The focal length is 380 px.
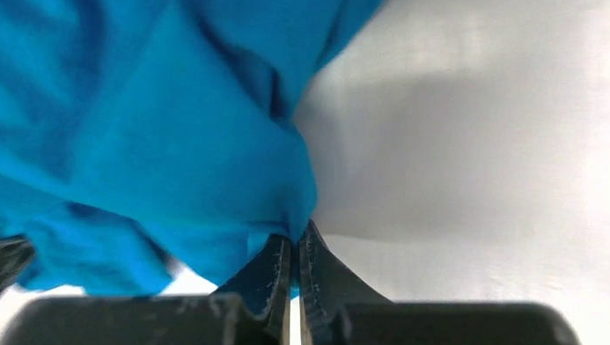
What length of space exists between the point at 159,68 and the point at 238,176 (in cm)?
4.7

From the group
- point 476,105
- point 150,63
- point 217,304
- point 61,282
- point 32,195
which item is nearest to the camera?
point 217,304

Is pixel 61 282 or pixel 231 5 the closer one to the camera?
pixel 231 5

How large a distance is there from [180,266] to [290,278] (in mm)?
124

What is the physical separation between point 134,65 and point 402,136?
9.8 cm

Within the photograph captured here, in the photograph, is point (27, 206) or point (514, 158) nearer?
point (514, 158)

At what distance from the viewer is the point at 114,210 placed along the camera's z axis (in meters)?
0.162

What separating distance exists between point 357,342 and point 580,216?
10.7 cm

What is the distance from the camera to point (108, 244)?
0.614ft

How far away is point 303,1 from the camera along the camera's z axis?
11.7cm

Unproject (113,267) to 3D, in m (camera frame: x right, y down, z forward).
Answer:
(-0.100, 0.050, 0.196)

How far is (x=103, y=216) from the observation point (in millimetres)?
182

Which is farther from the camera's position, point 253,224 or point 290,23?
point 253,224

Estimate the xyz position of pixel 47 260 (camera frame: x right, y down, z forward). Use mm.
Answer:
(-144, 49, 208)

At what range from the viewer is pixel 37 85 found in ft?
0.504

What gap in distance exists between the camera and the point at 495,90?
4.23 inches

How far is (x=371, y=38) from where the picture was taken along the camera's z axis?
0.117 metres

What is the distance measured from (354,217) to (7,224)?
0.628ft

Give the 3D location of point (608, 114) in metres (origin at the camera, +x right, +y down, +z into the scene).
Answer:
(0.078, -0.015, 0.098)

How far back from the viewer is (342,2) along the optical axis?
115 mm

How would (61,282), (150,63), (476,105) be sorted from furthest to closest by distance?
1. (61,282)
2. (150,63)
3. (476,105)

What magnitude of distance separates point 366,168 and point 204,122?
60 mm

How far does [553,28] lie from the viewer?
0.097 m
